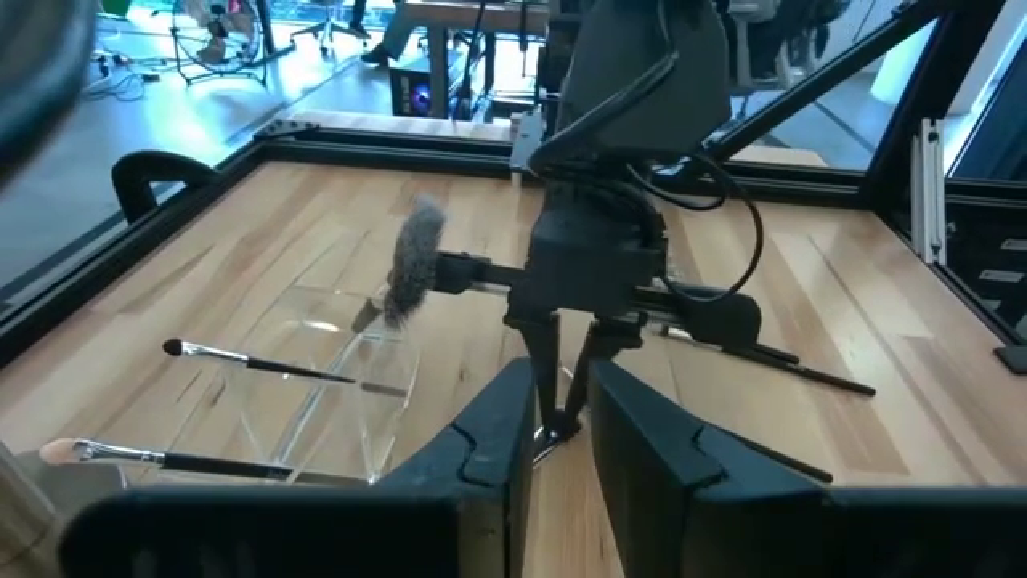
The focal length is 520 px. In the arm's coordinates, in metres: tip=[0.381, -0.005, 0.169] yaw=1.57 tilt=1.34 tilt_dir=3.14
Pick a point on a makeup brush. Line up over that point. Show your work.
Makeup brush: pixel (66, 450)
Going straight down, the gripper lands: below the picture
Gap right in the picture ~ -0.249 m
Gap up in the picture ~ 0.102 m
Picture right, in the arm's axes = (cos(yaw), sin(yaw)) = (cos(1.57), sin(1.57)) = (0.001, 1.000)
Picture up, in the arm's axes = (-sin(yaw), cos(yaw)) = (-1.000, 0.001)
Move = gap right * picture right + gap up * picture up = -0.249 * (0.001, 1.000) + 0.102 * (-1.000, 0.001) = (-0.102, -0.249) m
Goal = tip + move = (0.381, -0.005) + (-0.102, -0.249) = (0.279, -0.254) m
Distance to move = sqrt((-0.102)**2 + (-0.249)**2) = 0.269 m
Already lined up (within 0.02 m)? 0.269 >= 0.02, so no
